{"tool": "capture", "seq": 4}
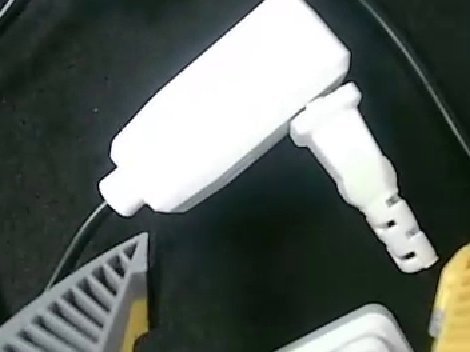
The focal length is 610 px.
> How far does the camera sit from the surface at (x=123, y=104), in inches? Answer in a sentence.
The range from the camera to the surface at (x=123, y=104) is 5.8 inches.
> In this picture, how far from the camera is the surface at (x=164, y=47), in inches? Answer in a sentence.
The distance between the lens and the surface at (x=164, y=47) is 5.8 inches.
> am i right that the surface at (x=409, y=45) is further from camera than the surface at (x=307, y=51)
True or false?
True.
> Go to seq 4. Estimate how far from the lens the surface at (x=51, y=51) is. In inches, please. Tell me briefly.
The depth of the surface at (x=51, y=51) is 6.0 inches.
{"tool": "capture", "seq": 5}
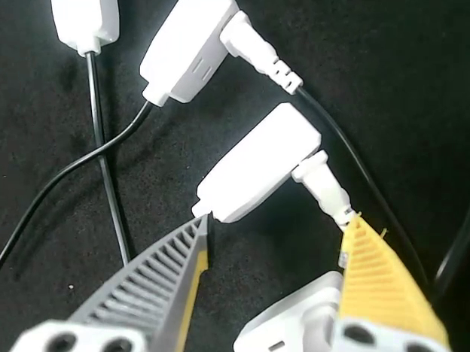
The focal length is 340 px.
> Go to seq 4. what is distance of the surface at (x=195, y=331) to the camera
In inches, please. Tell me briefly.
The depth at the surface at (x=195, y=331) is 5.5 inches.
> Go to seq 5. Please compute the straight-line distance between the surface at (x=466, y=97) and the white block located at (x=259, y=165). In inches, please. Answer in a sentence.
Measured point to point, the surface at (x=466, y=97) and the white block located at (x=259, y=165) are 3.3 inches apart.
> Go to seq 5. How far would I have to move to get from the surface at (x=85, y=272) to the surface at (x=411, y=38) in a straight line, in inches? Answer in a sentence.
Between the surface at (x=85, y=272) and the surface at (x=411, y=38), the distance is 7.2 inches.
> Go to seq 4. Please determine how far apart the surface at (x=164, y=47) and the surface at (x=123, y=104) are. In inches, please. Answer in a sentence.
The actual distance between the surface at (x=164, y=47) and the surface at (x=123, y=104) is close to 0.7 inches.
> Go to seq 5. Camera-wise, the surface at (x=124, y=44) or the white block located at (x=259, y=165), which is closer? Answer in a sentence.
Between the white block located at (x=259, y=165) and the surface at (x=124, y=44), the nearer to the camera turns out to be the white block located at (x=259, y=165).
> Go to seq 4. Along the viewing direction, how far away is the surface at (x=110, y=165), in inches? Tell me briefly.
The depth of the surface at (x=110, y=165) is 5.8 inches.
